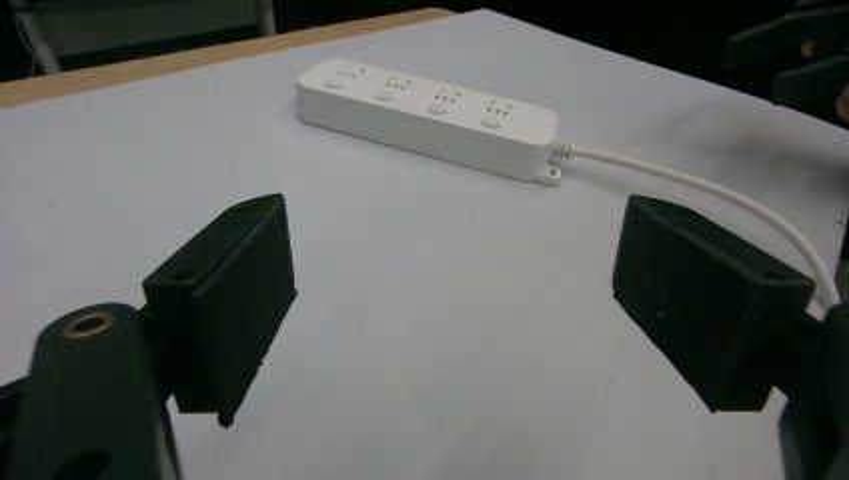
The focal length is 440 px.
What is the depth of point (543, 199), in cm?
30.7
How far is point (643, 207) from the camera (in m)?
0.10
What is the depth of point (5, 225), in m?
0.24
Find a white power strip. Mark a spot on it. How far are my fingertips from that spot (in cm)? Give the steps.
Where the fingertips would meet: at (463, 247), depth ≈ 11.2 cm
White power strip: at (487, 133), depth ≈ 30.7 cm
Forward = object depth - fingertip depth = 30.7 - 11.2 = 19.5 cm
Right of the fingertips ≈ 3.4 cm
Down from the fingertips ≈ -7.8 cm
Distance = √(forward² + right² + down²) = √(19.5² + 3.4² + (-7.8)²) = 21.3 cm
